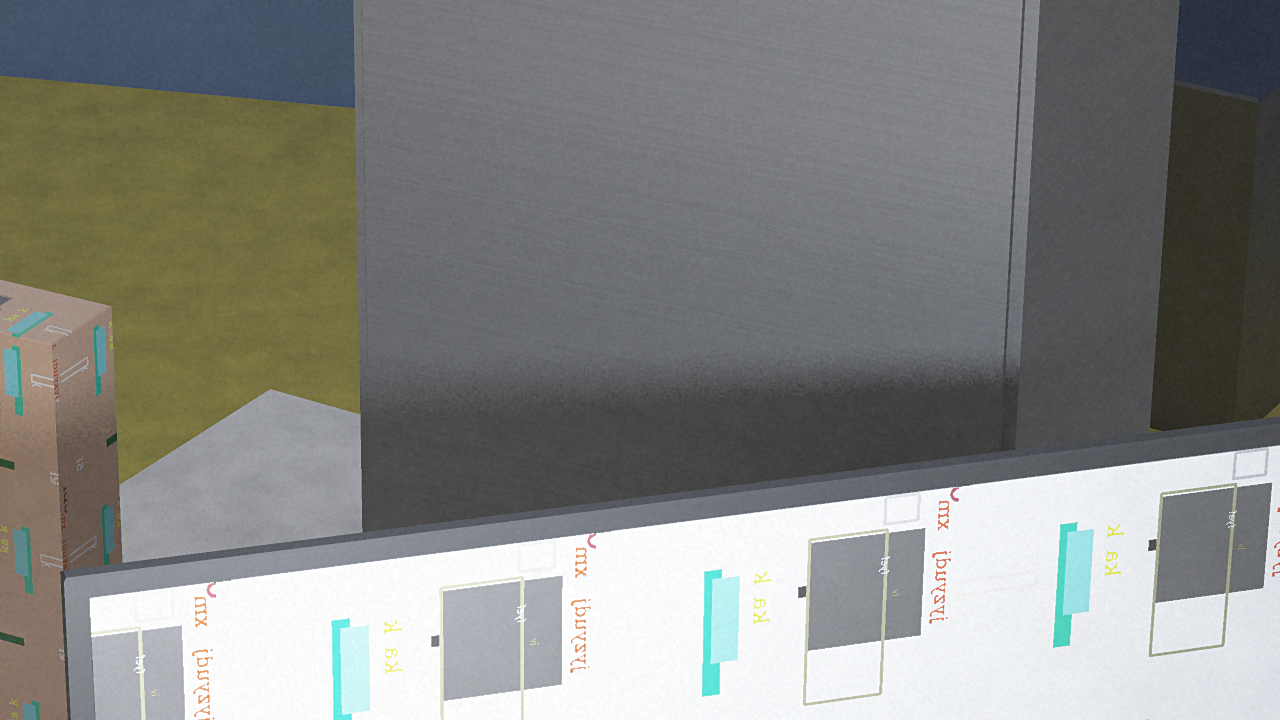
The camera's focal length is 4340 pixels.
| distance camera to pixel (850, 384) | 201cm |
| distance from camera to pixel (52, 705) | 220cm |
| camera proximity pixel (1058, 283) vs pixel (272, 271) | pixel (1058, 283) |
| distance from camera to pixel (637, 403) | 206cm |
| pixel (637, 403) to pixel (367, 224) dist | 16cm |
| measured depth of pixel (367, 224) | 209cm |
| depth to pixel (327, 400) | 483cm |
